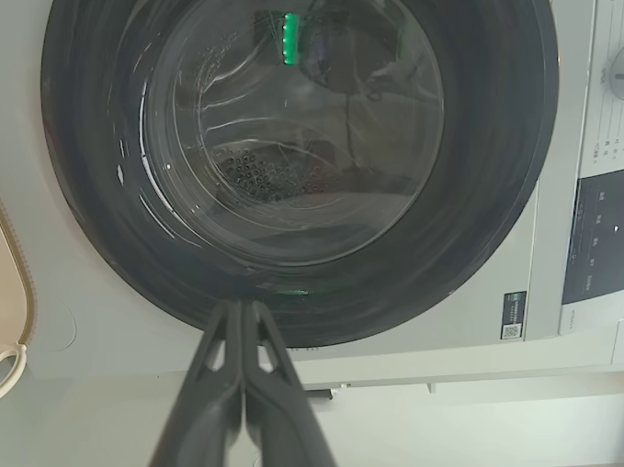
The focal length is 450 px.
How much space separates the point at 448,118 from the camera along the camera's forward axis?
0.437 meters

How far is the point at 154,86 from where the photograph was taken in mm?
412

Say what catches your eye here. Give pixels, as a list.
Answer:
- door [298, 125]

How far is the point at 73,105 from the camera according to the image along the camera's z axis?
0.375 metres

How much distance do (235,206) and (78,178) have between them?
0.165 metres

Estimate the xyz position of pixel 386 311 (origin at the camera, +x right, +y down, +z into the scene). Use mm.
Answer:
(68, 74, 442)

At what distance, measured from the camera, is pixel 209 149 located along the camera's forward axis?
0.460 metres

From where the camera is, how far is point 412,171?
46.5 centimetres

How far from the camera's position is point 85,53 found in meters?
0.353

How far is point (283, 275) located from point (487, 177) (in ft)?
0.688

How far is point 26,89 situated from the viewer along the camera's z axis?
0.410 meters

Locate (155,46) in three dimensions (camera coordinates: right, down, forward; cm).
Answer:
(-14.0, -17.1, 38.7)

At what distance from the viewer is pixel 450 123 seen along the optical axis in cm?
43.7
